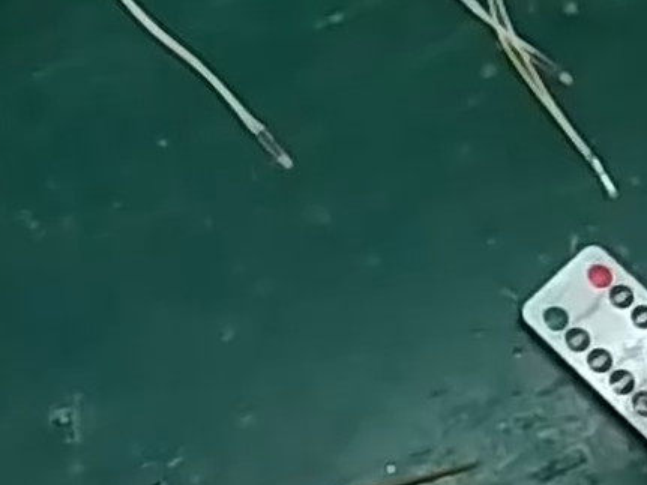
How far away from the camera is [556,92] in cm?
42.5

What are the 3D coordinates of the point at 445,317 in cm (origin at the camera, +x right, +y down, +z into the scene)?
(4.1, 2.5, 39.8)

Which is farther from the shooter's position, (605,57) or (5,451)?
(605,57)

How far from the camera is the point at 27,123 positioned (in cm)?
43.4

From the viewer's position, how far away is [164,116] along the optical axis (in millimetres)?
430

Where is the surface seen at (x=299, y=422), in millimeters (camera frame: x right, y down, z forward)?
(-8, 59, 388)

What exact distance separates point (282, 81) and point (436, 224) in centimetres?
8.0

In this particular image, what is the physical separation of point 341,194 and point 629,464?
13.4 centimetres

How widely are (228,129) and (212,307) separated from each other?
0.219 ft

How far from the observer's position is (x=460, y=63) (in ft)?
1.419

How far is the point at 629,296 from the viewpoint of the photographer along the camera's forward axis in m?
0.389

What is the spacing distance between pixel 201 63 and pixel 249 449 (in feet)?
0.473

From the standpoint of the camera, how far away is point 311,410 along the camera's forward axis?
389 millimetres

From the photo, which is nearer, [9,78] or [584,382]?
[584,382]

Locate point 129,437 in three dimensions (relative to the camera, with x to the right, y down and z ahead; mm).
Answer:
(-62, 63, 387)

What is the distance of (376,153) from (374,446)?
0.343ft

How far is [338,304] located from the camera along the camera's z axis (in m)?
0.401

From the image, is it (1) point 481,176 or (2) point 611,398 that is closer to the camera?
(2) point 611,398

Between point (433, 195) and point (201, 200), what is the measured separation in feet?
0.266

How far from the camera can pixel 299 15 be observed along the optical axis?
444mm

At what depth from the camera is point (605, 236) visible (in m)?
0.403
